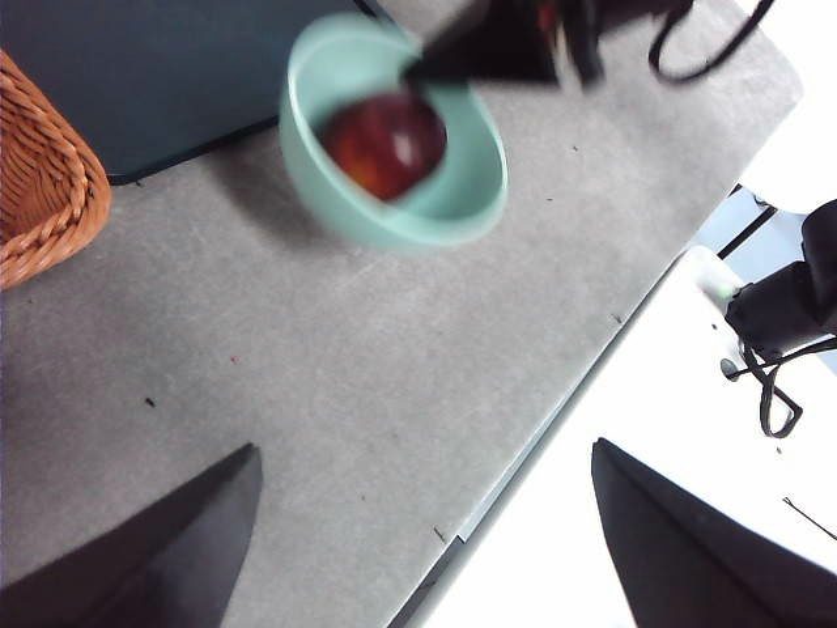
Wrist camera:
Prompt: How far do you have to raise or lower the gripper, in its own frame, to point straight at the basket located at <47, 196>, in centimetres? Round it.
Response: Up 3 centimetres

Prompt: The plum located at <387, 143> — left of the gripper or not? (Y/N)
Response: Y

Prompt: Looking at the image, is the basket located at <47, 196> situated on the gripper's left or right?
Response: Left

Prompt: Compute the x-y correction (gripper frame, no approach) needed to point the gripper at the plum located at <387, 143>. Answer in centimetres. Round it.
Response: Left 2 centimetres; up 5 centimetres

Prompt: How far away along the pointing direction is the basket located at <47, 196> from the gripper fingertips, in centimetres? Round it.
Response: About 15 centimetres

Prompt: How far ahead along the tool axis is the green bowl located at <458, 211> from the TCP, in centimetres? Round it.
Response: About 24 centimetres

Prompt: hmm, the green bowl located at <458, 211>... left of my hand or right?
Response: Right

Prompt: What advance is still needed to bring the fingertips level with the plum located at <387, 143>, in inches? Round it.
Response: About 8 inches

